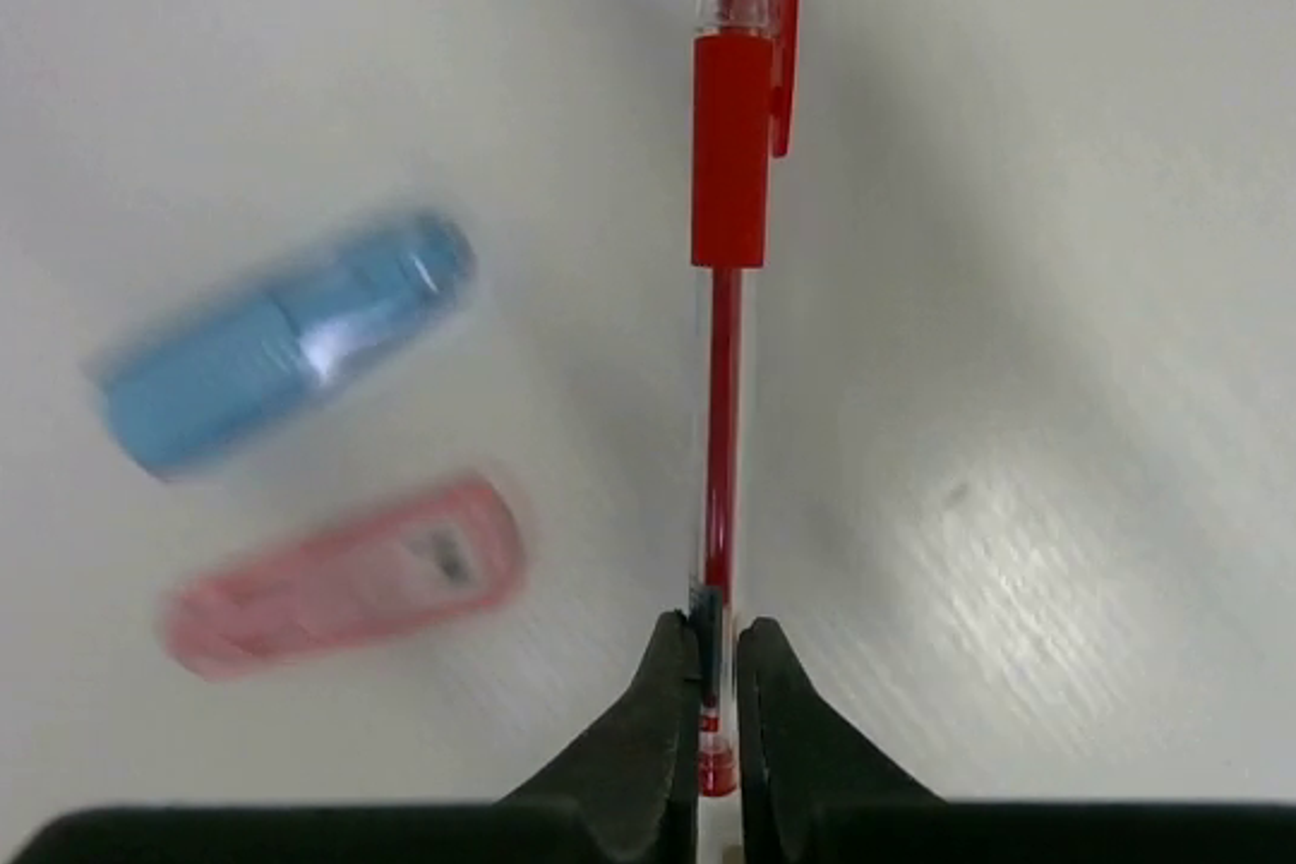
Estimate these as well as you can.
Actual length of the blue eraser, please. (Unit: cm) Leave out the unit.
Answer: 8.6
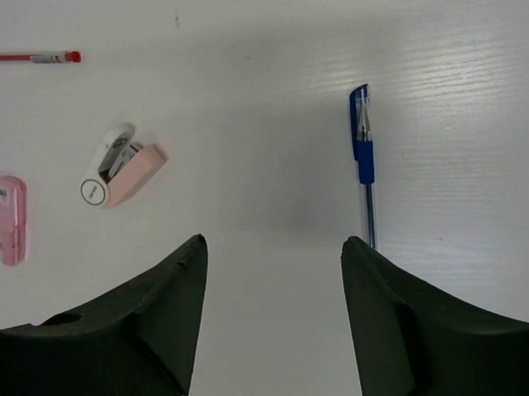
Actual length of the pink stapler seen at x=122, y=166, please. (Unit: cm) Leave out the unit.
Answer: 6.0
